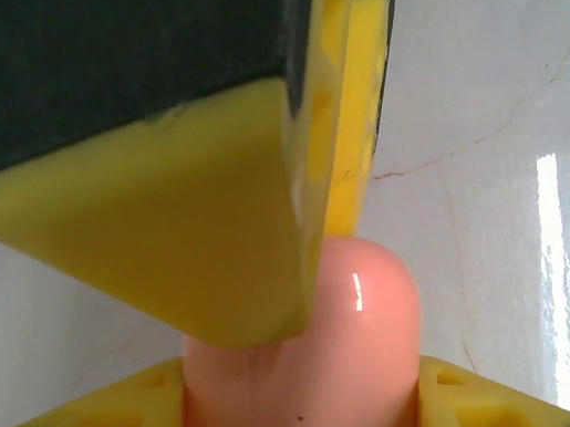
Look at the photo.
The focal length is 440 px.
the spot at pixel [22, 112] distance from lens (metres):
0.039
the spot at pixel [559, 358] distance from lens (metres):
0.160
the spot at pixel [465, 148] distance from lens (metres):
0.191
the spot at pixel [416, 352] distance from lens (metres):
0.077
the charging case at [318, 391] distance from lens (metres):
0.070
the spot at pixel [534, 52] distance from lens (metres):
0.197
